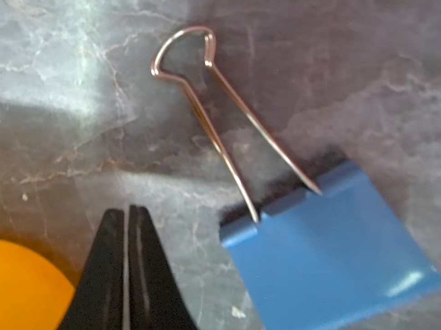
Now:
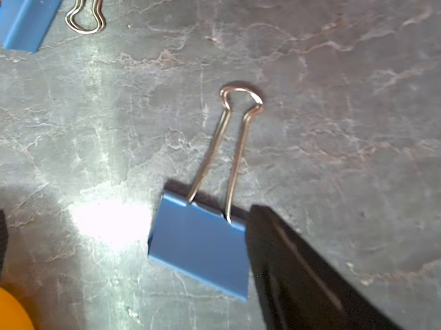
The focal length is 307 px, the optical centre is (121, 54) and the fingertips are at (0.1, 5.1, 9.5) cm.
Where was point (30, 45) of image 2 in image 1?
out of view
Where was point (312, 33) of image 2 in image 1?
out of view
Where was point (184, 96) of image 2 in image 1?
out of view
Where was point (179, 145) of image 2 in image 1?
[405, 86]
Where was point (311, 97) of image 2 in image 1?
out of view
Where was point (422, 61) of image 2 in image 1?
out of view
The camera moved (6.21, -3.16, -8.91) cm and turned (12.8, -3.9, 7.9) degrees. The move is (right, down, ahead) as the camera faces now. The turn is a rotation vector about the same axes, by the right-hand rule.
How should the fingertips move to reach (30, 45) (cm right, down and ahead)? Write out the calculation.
Match in image 1: out of view, so can't triangulate
Depth by eye ~ 17.7 cm
Right of the camera = (x - centre x) * depth / focal length = (30 - 121) * 17.7 / 307 = -5.2 cm
Down from the camera = (y - centre y) * depth / focal length = (45 - 54) * 17.7 / 307 = -0.5 cm
From the fingertips = (right, down, depth) - fingertips = (-5.2, -0.5, 17.7) - (0.1, 5.1, 9.5) = (-5.3, -5.6, 8.2) cm
Would closing now pinch that exact spot? no
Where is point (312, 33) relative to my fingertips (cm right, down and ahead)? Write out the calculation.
Match in image 1: out of view, so can't triangulate
Depth by eye ~ 15.8 cm
Right of the camera = (x - centre x) * depth / focal length = (312 - 121) * 15.8 / 307 = 9.8 cm
Down from the camera = (y - centre y) * depth / focal length = (33 - 54) * 15.8 / 307 = -1.1 cm
From the fingertips = (right, down, depth) - fingertips = (9.8, -1.1, 15.8) - (0.1, 5.1, 9.5) = (9.7, -6.2, 6.3) cm
Would closing now pinch that exact spot? no
